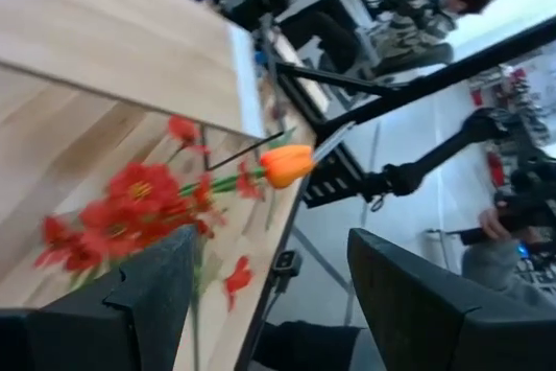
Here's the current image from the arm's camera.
1. Please check if the fingers are aligned to the orange bloom @ (287, 161) within 1 cm.
No.
2. Distance the end effector must still advance to come level with the orange bloom @ (287, 161), in cm? Digits only.
16.1
